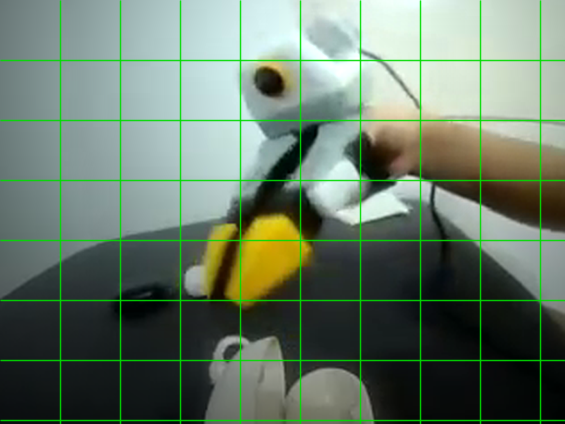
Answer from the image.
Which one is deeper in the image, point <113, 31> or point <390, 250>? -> Point <113, 31>
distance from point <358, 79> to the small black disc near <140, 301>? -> 24.7cm
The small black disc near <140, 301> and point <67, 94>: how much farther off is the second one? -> 36.4cm
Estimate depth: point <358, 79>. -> 22.4cm
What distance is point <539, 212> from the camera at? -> 25.2cm
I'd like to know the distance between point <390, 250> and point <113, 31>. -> 67.5cm
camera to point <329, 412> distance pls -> 9.2cm
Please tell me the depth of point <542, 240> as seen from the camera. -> 65.4cm
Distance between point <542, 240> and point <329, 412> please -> 76.8cm
